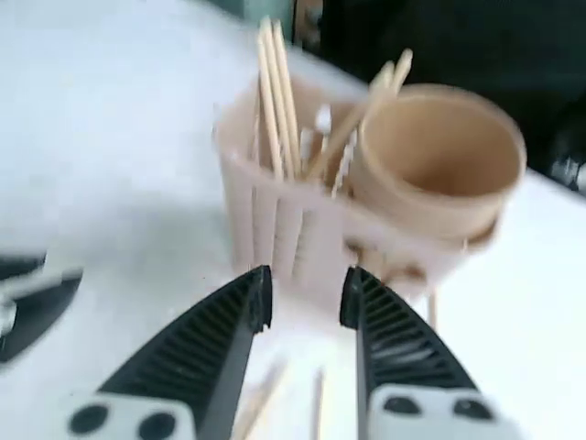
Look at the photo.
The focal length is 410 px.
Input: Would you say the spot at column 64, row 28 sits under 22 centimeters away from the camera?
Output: no
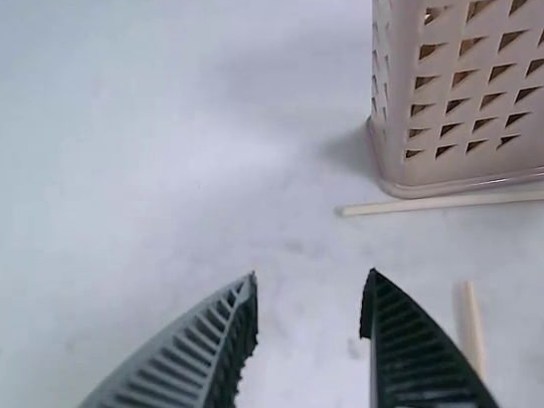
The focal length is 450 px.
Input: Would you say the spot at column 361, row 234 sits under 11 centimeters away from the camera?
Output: no
